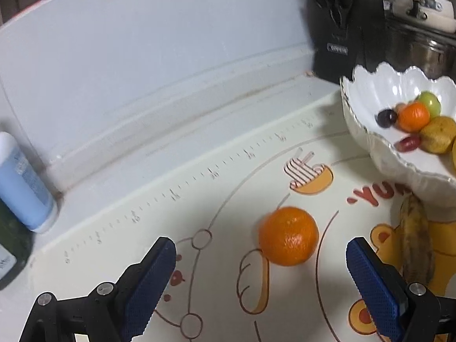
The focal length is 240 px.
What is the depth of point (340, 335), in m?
0.135
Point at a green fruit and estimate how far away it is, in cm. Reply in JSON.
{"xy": [427, 98], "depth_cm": 27.3}
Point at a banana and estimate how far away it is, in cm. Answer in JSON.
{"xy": [419, 259], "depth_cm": 14.8}
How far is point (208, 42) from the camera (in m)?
0.312
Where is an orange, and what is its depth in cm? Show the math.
Pixel: (288, 234)
Endpoints: (258, 236), (318, 236)
Span in pixels = 318 - 258 = 60 px
True span ≈ 4.4 cm
Distance = focal length × true span / span in pixels = 240 × 4.4 / 60 = 17.6 cm
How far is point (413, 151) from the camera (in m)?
0.255
